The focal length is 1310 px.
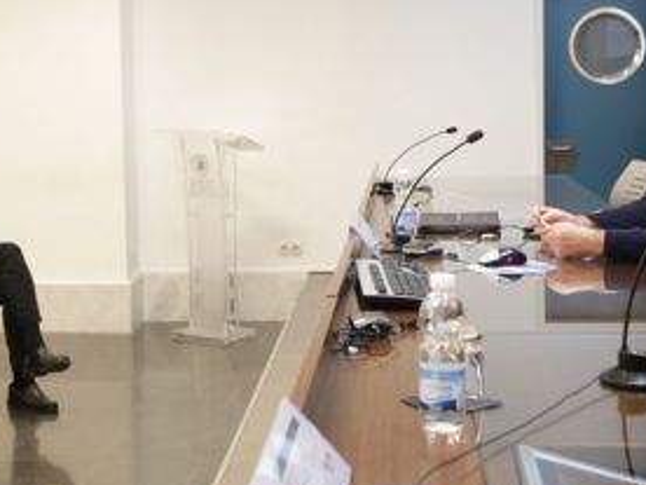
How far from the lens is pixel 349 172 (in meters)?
7.27

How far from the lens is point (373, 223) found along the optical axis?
15.4 ft

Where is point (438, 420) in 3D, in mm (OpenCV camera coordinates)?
(166, 255, 1868)

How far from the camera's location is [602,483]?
62.2 inches

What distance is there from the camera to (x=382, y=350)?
236 centimetres

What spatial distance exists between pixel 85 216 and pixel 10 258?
1.73 m

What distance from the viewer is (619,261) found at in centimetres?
343

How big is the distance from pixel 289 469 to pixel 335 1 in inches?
237

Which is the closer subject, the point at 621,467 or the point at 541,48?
the point at 621,467

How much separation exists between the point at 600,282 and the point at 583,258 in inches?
16.0

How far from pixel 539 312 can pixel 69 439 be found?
246 centimetres

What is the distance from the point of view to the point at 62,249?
23.4 feet

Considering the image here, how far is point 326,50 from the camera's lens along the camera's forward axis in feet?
23.7

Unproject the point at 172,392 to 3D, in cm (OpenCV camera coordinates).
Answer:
(-63, 63, 547)

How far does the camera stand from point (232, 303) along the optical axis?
721cm

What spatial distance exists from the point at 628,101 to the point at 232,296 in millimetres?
2441

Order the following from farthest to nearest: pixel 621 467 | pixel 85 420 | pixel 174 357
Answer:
pixel 174 357, pixel 85 420, pixel 621 467

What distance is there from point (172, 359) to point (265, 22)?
206 centimetres

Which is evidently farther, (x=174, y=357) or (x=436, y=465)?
(x=174, y=357)

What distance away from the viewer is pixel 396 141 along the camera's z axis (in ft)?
23.7

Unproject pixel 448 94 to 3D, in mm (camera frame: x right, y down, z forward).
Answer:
(689, -810, 7219)

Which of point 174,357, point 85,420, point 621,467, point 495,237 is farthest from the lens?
point 174,357

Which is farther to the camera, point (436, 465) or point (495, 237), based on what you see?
point (495, 237)
